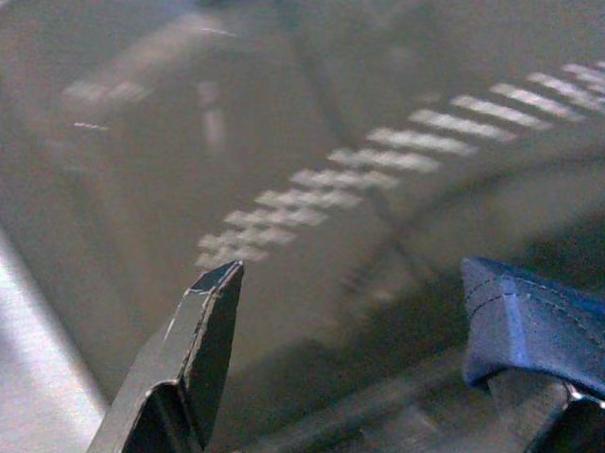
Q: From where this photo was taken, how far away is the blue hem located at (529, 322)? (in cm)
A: Its depth is about 7.5 cm.
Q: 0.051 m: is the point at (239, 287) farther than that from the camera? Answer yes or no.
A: yes
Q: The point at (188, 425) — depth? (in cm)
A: The depth is 7.2 cm.
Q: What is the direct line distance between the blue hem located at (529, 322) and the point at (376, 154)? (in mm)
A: Roughly 133 mm.
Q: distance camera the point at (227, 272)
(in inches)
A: Looks like 3.8 in.
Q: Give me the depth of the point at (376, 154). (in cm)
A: I'd estimate 19.5 cm.
